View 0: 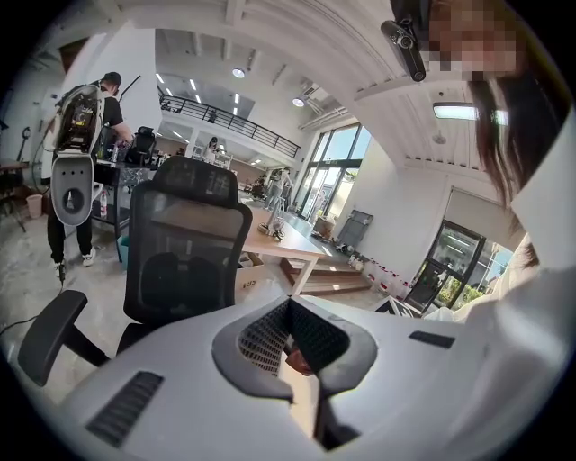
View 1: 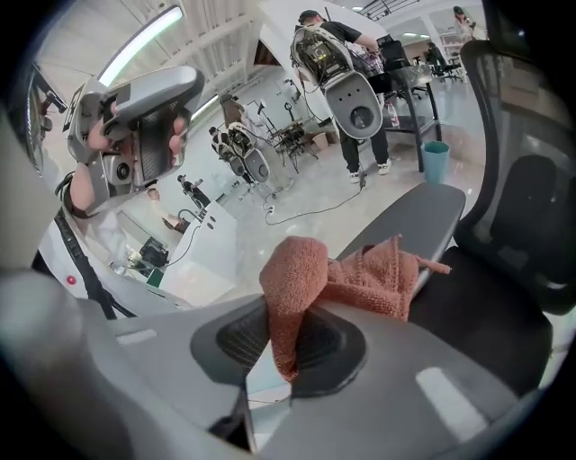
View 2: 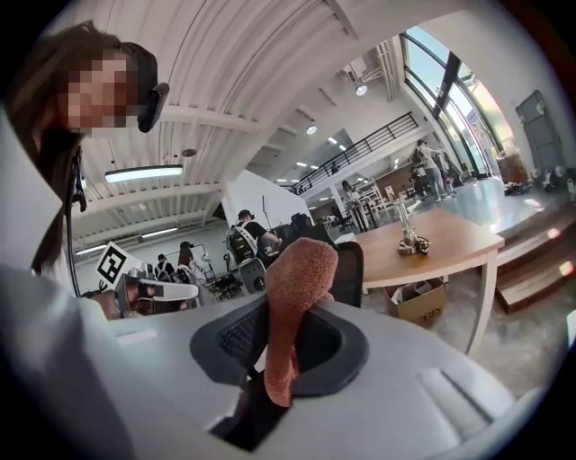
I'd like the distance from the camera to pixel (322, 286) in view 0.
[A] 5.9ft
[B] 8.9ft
A
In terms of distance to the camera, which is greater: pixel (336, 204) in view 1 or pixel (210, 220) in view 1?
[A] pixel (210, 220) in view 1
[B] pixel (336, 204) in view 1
A
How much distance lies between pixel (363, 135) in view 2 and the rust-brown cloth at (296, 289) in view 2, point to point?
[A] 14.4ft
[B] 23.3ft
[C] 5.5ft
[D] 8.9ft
B
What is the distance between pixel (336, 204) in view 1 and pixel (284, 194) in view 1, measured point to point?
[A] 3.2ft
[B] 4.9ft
A
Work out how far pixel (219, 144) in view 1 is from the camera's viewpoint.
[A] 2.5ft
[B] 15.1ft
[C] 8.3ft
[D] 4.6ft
C
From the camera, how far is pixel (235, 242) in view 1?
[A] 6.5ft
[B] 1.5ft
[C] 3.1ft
A
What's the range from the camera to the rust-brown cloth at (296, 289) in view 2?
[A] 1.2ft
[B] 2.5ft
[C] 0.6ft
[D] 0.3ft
D
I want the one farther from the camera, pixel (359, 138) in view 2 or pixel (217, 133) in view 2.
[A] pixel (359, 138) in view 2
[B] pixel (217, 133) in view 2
A
